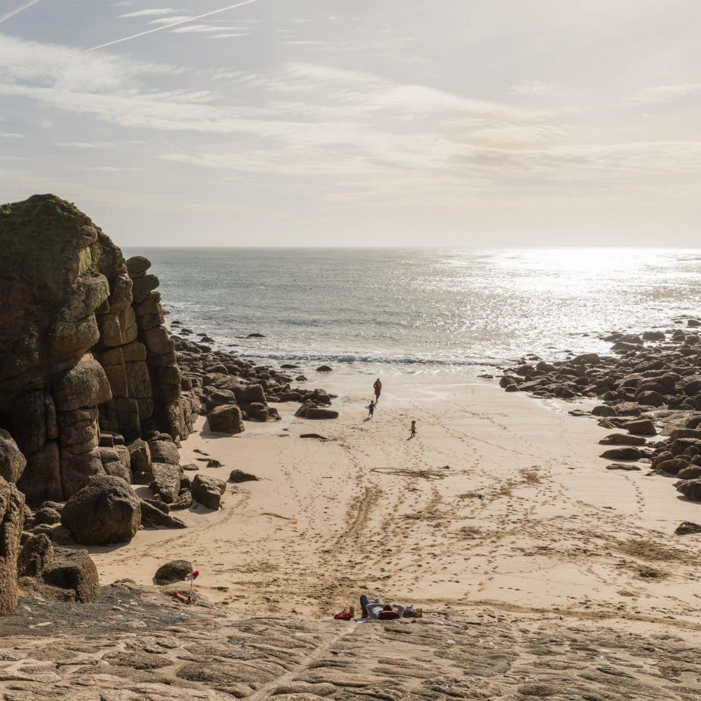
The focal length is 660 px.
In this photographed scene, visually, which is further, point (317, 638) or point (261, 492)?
point (261, 492)

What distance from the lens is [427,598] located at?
44.1 feet

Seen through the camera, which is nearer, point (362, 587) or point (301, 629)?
point (301, 629)

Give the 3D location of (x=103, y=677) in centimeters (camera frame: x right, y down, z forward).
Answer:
(-269, 356, 720)

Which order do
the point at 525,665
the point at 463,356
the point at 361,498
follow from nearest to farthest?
the point at 525,665 → the point at 361,498 → the point at 463,356

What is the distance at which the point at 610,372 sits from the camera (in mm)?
47000

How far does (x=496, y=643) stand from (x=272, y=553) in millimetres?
6959

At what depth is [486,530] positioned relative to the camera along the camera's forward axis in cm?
1775

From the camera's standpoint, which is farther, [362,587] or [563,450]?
[563,450]

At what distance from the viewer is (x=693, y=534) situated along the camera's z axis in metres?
17.5

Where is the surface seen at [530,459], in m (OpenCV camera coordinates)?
(6.97, 4.22, 25.66)

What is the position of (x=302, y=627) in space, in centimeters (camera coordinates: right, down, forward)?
(-76, 441, 1054)

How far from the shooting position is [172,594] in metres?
12.2

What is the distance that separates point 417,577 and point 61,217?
13817mm

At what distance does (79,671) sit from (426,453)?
65.7 ft

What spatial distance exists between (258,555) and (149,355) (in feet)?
38.8

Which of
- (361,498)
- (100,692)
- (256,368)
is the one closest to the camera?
(100,692)

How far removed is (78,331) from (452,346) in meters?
45.4

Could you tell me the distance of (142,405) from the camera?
2428cm

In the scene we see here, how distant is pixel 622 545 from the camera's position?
1664 cm

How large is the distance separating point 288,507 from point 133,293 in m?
10.8

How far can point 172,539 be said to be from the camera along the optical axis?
644 inches

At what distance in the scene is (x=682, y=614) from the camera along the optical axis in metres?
12.7
